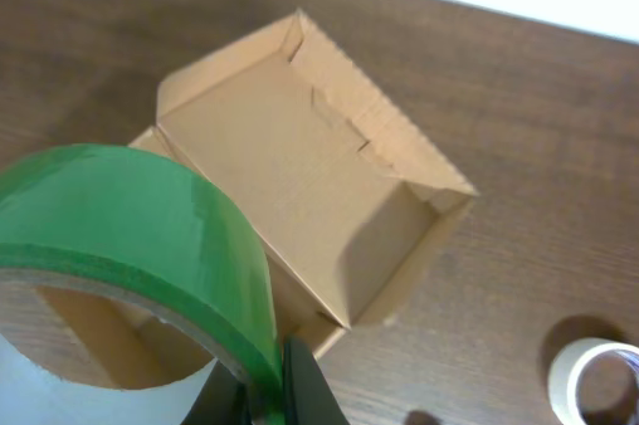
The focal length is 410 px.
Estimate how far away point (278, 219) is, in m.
0.29
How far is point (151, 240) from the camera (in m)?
0.07
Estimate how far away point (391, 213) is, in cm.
32.3
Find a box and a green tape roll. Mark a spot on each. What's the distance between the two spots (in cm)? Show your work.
Box: pixel (281, 125), depth ~ 32.1 cm
Green tape roll: pixel (100, 220), depth ~ 7.4 cm
Offset in the image plane ~ 7.8 cm
Depth offset = 32.1 - 7.4 = 24.7 cm
Total distance = sqrt(offset in the image plane**2 + depth offset**2) = sqrt(7.8**2 + 24.7**2) = 25.9 cm
